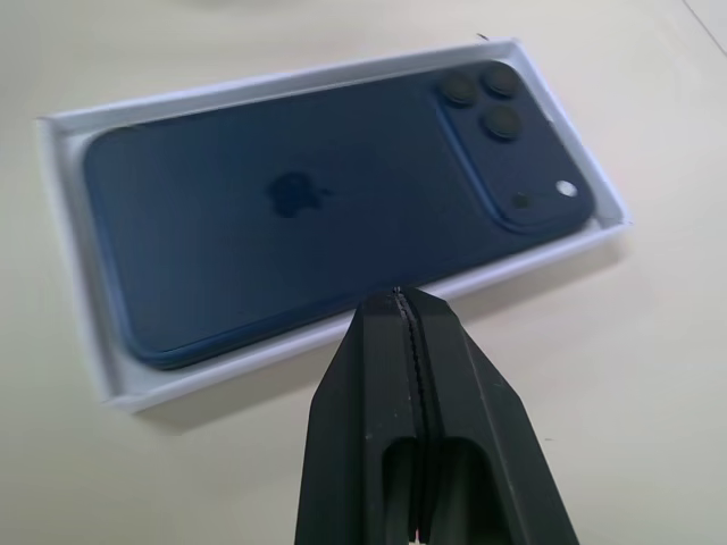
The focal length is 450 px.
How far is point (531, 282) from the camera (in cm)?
16.7
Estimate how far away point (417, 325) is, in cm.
7.7
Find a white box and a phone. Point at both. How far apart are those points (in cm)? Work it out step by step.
White box: pixel (130, 385), depth ≈ 12.6 cm
Phone: pixel (435, 164), depth ≈ 16.0 cm
Difference across the image ≈ 11.6 cm
Depth difference = 16.0 - 12.6 = 3.4 cm
Straight-line distance = sqrt(difference across the image^2 + depth difference^2) = sqrt(11.6^2 + 3.4^2) = 12.1 cm
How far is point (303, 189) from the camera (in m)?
0.145
